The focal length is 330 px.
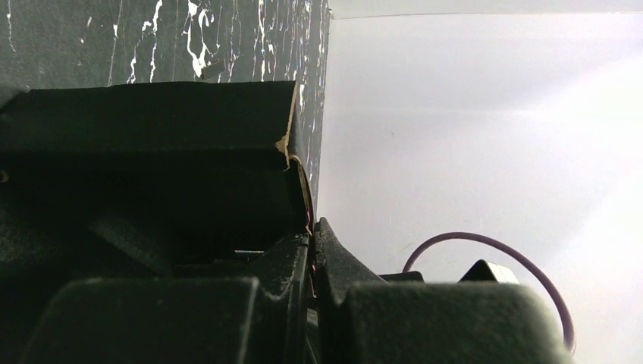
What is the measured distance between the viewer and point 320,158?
2.455ft

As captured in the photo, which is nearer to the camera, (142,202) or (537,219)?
(142,202)

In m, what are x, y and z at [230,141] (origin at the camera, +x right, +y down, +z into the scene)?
(-0.021, -0.011, 0.081)

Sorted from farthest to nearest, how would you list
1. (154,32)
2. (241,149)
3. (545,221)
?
(545,221) > (154,32) > (241,149)

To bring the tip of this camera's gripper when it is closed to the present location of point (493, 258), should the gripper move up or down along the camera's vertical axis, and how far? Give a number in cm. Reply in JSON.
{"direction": "down", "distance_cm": 13.4}

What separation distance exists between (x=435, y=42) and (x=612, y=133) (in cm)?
41.0

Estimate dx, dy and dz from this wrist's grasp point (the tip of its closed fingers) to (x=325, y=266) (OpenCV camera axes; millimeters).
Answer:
(5, 4, -61)

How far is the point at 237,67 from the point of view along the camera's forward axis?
24.9 cm

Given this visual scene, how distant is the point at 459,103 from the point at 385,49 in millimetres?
211

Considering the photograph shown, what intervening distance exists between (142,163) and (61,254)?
5.5cm

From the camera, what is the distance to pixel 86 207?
0.374 feet

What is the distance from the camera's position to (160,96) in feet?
0.310

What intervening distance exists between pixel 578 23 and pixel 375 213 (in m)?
0.603

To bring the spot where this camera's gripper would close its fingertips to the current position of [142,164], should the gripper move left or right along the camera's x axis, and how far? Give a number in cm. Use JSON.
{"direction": "left", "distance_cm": 4.2}

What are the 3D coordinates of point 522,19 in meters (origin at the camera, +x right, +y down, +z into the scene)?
(0.463, -0.370, 0.723)

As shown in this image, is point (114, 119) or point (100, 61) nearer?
point (114, 119)

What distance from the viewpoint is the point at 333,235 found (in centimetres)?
12.0

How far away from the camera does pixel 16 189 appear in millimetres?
92

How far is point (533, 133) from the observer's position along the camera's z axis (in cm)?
69.2

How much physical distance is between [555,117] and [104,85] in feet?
2.705

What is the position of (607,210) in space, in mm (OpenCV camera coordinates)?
(588, 51, 652)

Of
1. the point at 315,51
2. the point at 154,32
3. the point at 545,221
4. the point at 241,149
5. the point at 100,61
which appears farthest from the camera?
the point at 545,221

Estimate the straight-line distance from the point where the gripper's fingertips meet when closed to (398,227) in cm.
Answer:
59.1

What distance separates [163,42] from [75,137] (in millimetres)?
93

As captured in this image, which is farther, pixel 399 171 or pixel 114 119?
pixel 399 171

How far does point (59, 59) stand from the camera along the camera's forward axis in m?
0.105

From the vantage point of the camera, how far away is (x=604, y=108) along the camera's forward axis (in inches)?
26.57
